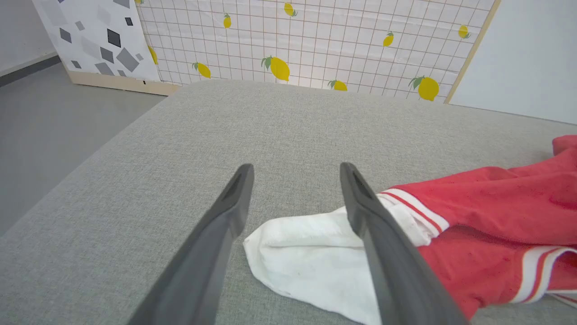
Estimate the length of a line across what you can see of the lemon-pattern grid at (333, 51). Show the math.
Physical size: about 122.6 cm
Edges: (151, 51), (470, 51)
Size in pixels = 470 - 151 = 319 px
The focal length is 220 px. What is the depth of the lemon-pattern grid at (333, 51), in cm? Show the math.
Depth = focal length * physical size / size in pixels = 220 * 122.6 / 319 = 84.6 cm
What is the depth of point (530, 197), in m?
0.175
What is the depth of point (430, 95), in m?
0.844
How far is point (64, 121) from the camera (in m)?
0.890
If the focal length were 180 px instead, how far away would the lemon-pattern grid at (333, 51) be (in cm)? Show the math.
Depth = focal length * physical size / size in pixels = 180 * 122.6 / 319 = 69.2 cm
